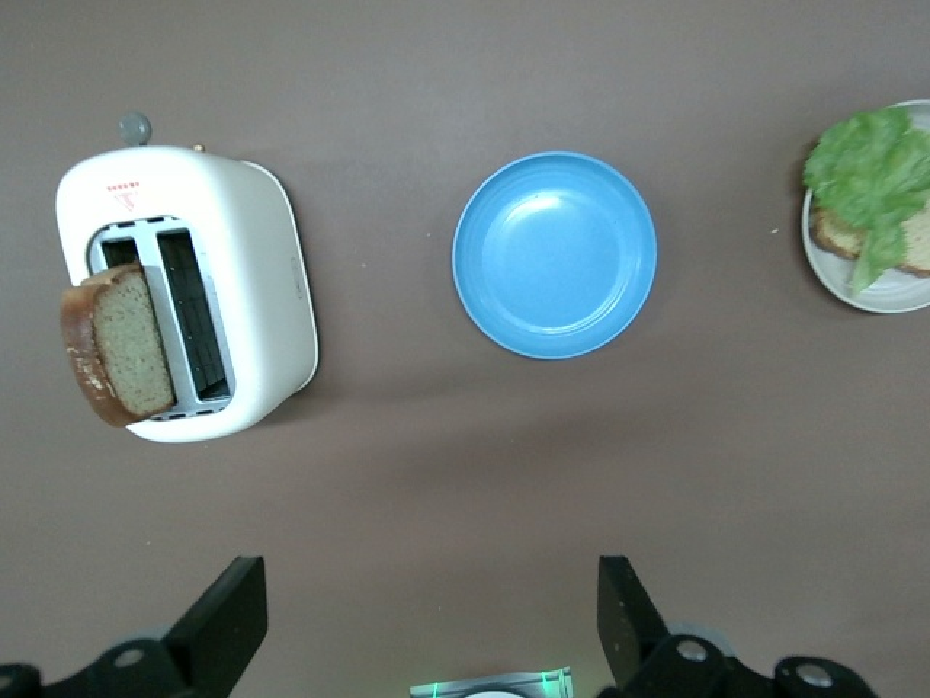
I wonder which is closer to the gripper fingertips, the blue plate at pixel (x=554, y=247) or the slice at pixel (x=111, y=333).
The closer one is the slice.
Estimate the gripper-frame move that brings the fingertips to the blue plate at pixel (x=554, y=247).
Move 0.094 metres to the right, 0.134 metres up and 0.412 metres forward.
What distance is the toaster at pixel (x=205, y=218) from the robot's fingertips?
That's about 0.341 metres.
